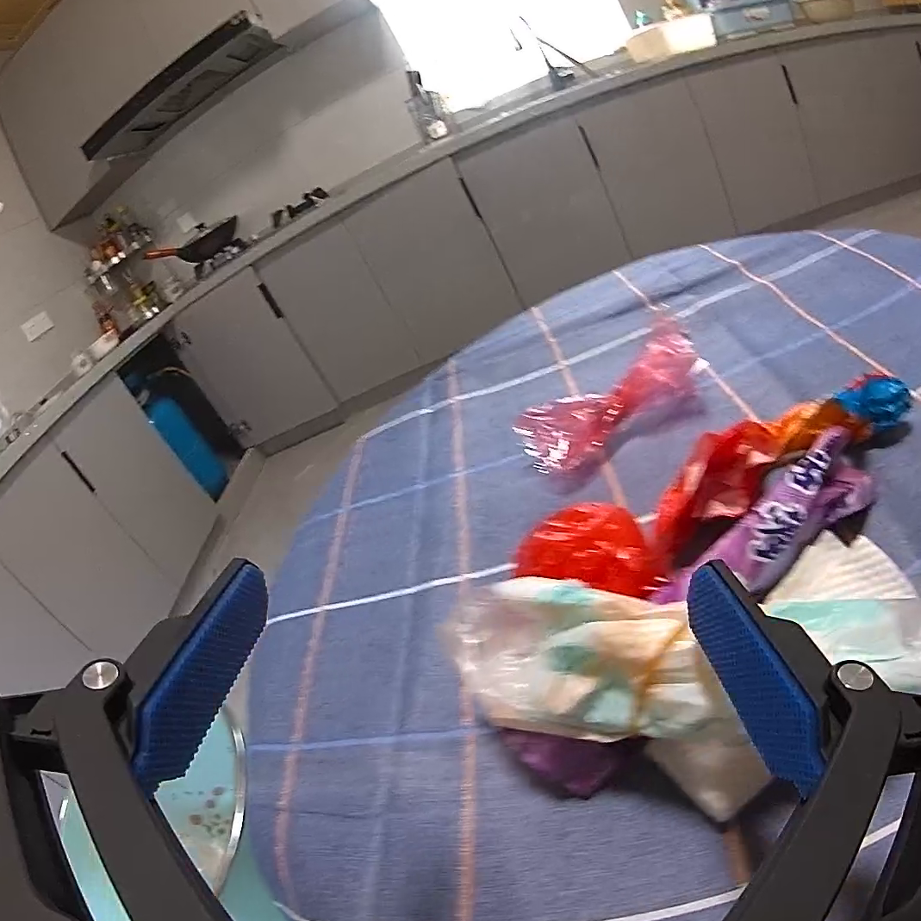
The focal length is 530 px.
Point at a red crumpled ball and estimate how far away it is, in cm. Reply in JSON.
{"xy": [588, 550], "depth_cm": 20.1}
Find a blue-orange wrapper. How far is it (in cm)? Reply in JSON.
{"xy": [872, 404], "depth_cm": 20.6}
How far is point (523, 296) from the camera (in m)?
1.867
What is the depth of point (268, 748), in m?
0.216
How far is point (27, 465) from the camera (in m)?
1.053
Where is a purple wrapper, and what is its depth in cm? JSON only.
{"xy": [794, 516], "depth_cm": 16.9}
